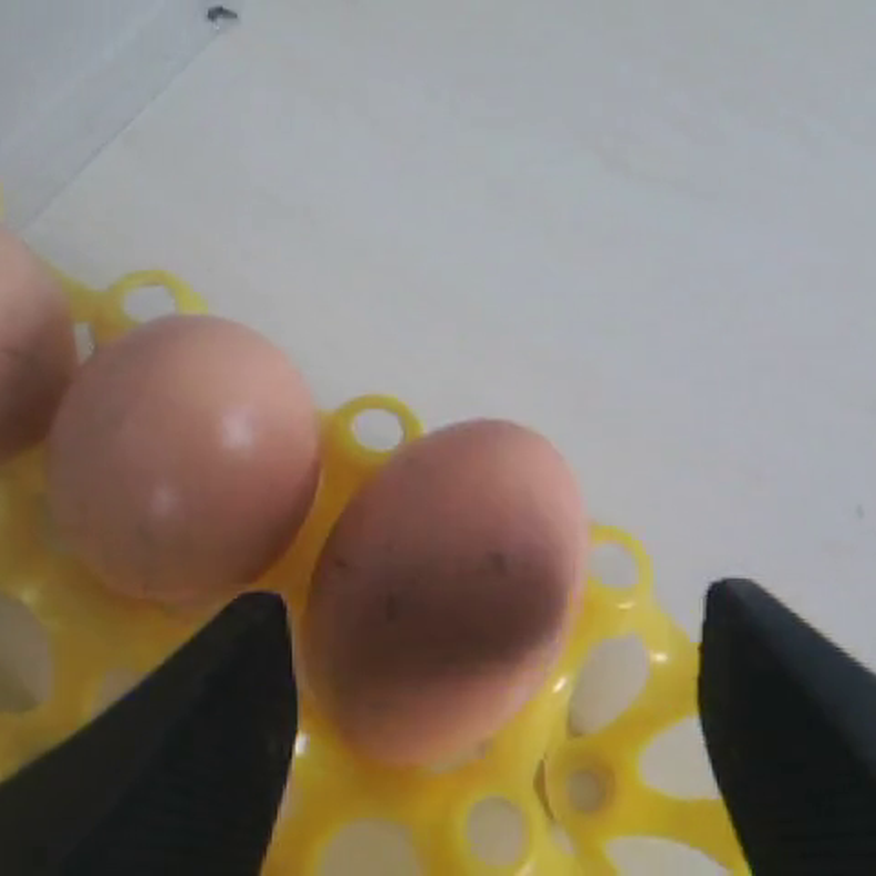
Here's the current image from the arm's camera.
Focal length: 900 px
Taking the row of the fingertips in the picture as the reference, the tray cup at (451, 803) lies below it.
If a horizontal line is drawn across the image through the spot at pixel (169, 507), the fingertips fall below it.
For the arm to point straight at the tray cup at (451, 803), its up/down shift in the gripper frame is 4.1 cm down.
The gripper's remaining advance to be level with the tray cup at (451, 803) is 1.6 cm.
